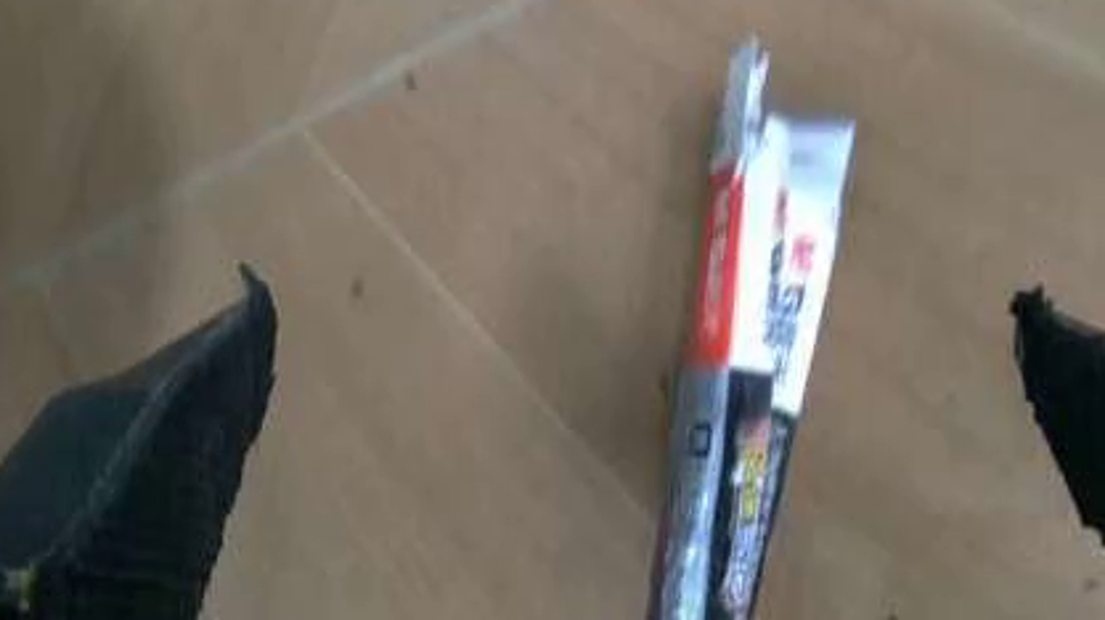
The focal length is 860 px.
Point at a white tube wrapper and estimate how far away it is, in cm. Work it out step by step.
Position in the image: (732, 462)
Edge pixels: (668, 460), (786, 479)
Size in pixels = sqrt((786 - 668)**2 + (479 - 460)**2) = 120 px
True size ~ 3.2 cm
Distance = focal length * true size / size in pixels = 860 * 3.2 / 120 = 22.9 cm
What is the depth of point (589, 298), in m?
0.28
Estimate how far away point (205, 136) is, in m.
0.38
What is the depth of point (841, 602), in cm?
23.1
